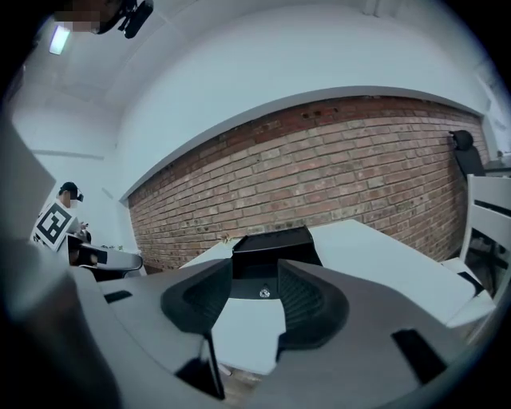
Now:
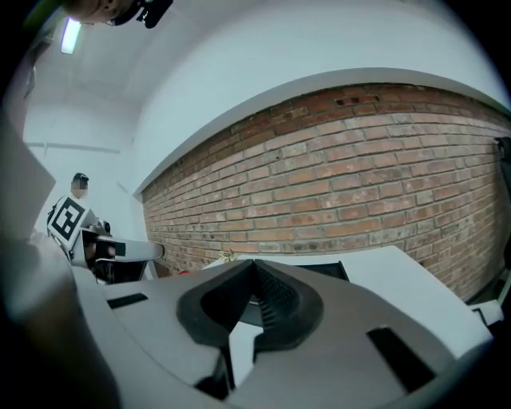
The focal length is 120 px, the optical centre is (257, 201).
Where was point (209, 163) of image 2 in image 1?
[200, 166]
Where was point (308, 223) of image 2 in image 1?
[284, 207]
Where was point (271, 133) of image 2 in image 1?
[252, 141]
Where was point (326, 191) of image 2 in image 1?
[295, 183]
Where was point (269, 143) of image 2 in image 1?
[251, 149]
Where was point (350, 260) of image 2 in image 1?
[318, 233]
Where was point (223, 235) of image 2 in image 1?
[216, 226]
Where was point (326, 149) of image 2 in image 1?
[293, 153]
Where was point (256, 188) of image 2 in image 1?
[242, 185]
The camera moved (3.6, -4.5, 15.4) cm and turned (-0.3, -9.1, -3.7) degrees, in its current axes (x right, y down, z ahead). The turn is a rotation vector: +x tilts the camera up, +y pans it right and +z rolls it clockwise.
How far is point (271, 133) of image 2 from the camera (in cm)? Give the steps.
Match in image 1: (252, 141)
Lens distortion: too large to triangulate
Depth ≈ 51.4 cm
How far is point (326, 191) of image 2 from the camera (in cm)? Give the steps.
Match in image 1: (295, 183)
Lens distortion: too large to triangulate
Depth ≈ 42.7 cm
